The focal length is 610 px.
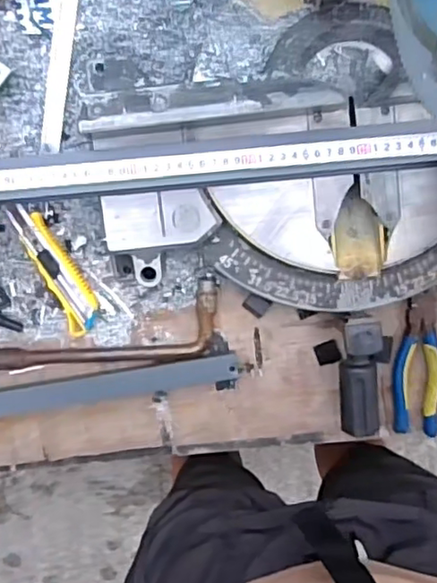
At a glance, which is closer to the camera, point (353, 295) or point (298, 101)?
point (298, 101)

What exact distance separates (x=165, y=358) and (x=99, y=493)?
34.07 inches

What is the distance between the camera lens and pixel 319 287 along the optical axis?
601 millimetres

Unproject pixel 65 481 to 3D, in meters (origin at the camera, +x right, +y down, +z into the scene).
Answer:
(-0.359, 0.447, 1.421)

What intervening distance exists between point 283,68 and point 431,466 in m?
1.217

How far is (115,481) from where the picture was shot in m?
1.394

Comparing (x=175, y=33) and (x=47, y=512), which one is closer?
(x=175, y=33)

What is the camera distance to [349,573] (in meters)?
0.481

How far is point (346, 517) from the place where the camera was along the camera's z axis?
663 millimetres

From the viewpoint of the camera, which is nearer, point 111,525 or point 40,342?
point 40,342

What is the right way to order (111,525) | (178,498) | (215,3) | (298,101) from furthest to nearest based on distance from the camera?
(111,525) → (178,498) → (215,3) → (298,101)

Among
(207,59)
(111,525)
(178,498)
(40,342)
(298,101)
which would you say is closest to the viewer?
(298,101)

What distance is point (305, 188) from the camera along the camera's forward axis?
56.3cm

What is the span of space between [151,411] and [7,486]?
0.893m

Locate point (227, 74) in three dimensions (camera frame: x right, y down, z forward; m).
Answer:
(0.007, -0.192, 0.538)

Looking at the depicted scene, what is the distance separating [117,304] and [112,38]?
0.890 feet

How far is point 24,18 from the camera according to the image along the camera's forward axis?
60.3cm

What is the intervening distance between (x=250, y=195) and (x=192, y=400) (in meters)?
0.241

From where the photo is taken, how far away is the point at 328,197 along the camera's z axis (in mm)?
568

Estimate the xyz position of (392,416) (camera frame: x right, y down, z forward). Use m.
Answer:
(0.192, 0.138, 0.674)

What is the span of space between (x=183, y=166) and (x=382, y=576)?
41.3 cm

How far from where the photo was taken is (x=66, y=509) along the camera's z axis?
4.570 feet

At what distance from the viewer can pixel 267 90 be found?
1.626 ft
